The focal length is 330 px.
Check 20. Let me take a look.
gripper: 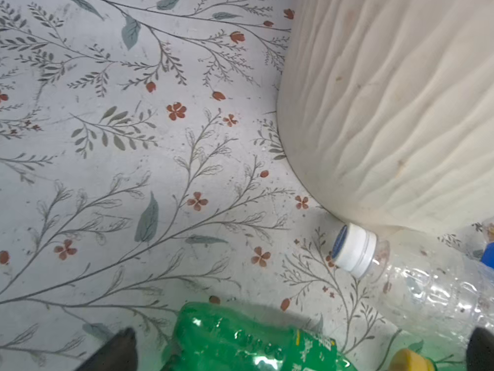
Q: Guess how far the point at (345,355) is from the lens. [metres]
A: 0.238 meters
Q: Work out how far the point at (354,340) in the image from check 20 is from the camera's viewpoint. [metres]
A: 0.241 meters
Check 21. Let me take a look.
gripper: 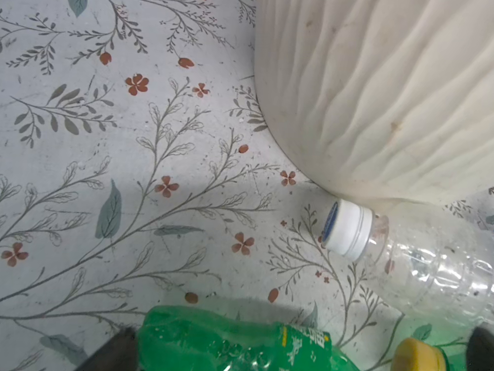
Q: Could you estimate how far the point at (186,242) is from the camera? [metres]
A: 0.225 meters
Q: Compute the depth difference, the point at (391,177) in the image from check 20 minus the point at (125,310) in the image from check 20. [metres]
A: -0.044 meters
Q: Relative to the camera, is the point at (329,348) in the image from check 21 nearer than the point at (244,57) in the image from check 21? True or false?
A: true
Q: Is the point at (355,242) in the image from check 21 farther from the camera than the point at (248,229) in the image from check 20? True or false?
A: false
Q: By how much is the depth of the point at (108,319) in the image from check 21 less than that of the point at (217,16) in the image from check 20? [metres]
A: 0.135 meters
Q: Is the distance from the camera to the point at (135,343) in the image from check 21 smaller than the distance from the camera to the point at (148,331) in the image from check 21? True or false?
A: true
